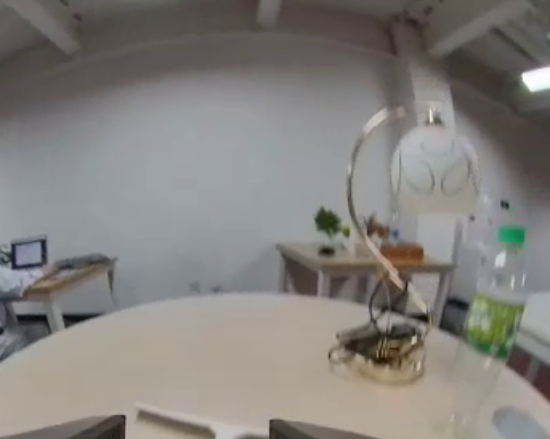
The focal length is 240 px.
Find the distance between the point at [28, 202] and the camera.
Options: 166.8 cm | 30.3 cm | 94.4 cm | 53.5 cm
166.8 cm
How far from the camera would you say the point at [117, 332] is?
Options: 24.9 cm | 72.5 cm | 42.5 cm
42.5 cm
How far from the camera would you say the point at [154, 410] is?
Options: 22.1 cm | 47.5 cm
22.1 cm
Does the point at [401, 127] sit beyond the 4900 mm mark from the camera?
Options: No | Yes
No
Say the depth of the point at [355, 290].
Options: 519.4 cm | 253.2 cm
253.2 cm
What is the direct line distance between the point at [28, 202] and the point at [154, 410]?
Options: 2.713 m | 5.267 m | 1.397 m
2.713 m
